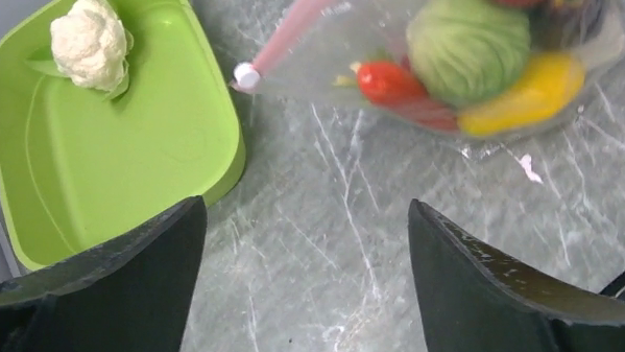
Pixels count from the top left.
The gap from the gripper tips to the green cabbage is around 238 millimetres.
